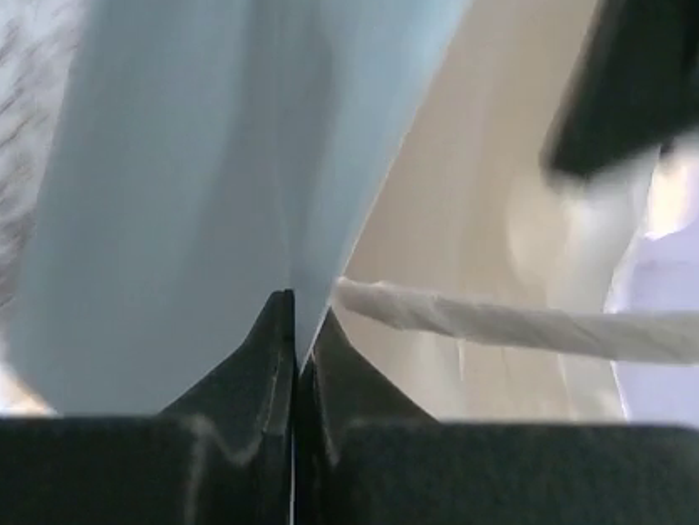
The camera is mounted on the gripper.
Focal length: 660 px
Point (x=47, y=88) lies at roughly 35.9 centimeters from the camera.
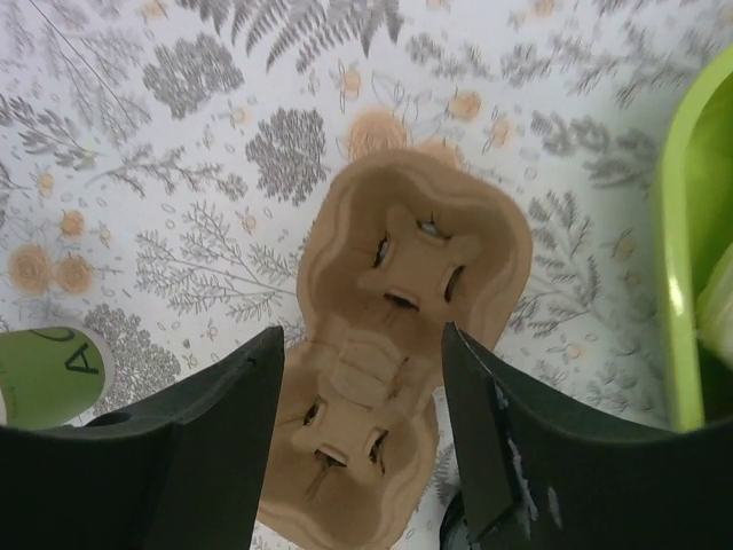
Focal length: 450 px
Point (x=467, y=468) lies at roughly 11.4 centimeters from the camera.
